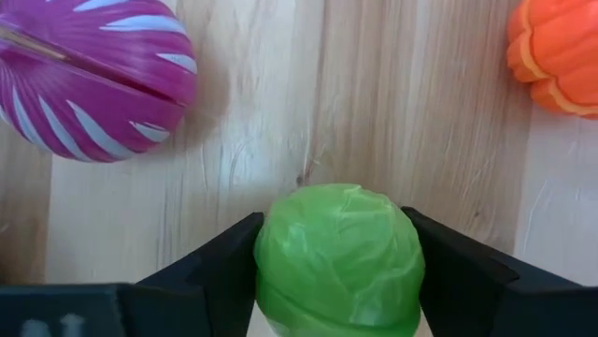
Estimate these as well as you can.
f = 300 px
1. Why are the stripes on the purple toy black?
They aren't black; they're whitish.
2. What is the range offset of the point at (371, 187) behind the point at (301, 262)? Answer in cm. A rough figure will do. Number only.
4
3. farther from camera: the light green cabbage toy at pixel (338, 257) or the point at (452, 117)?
point at (452, 117)
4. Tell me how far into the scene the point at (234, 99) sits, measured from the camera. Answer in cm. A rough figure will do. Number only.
11
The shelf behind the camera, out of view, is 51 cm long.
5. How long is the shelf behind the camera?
51 cm
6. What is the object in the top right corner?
An orange, ridged toy, like a pumpkin
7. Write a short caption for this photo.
A black gripper holds a green toy above a wooden surface.
